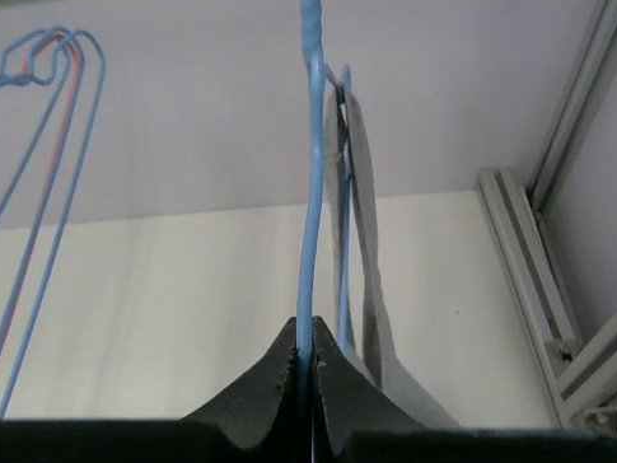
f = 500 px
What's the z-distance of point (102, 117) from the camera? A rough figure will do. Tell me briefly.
Point (102, 117) is at a depth of 57 cm.
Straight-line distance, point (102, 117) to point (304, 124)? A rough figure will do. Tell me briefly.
Straight-line distance, point (102, 117) to point (304, 124): 23 cm.
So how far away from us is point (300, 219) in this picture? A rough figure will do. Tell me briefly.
Point (300, 219) lies at roughly 69 cm from the camera.
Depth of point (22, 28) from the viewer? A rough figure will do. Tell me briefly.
Along the camera's viewing axis, point (22, 28) is 48 cm out.
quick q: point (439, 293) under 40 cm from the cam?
No
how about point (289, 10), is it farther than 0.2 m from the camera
Yes
